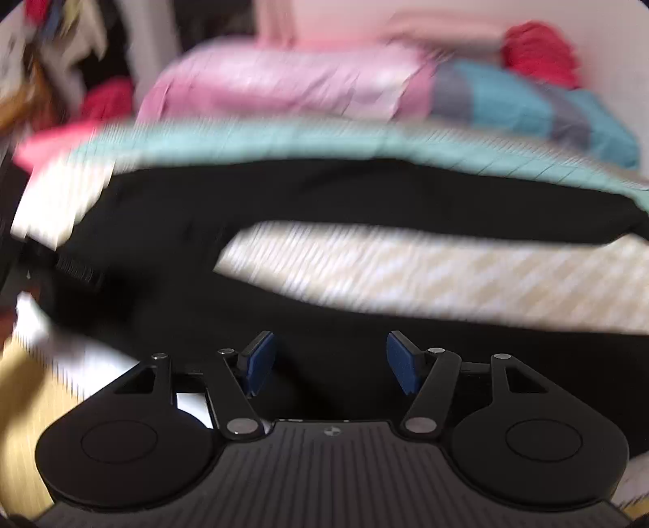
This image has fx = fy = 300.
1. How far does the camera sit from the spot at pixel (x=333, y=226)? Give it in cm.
26.3 centimeters
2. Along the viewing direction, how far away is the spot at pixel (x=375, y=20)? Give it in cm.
104.3 centimeters
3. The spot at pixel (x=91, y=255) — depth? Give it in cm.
24.7 centimeters
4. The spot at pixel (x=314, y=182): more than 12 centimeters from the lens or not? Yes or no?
Yes
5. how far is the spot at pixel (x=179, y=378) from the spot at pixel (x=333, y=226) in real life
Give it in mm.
203 millimeters
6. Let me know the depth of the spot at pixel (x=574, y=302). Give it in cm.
17.9 centimeters
